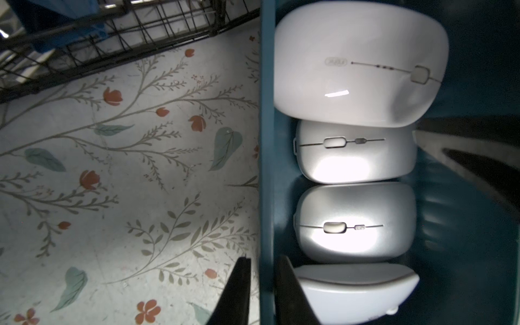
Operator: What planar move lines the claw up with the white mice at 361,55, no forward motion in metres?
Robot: 0.056 m right, 0.092 m up
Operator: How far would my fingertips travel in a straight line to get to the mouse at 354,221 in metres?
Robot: 0.075 m
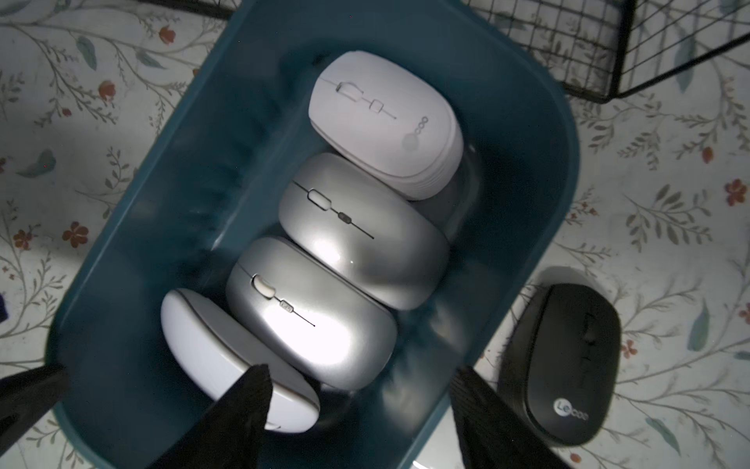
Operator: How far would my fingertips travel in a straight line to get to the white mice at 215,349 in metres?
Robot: 0.095 m
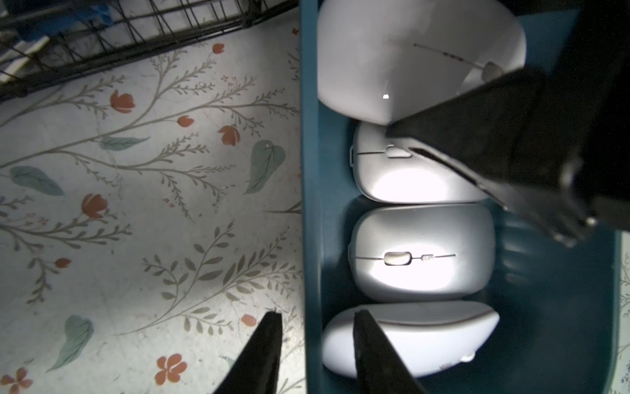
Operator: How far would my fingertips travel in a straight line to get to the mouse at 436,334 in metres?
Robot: 0.070 m
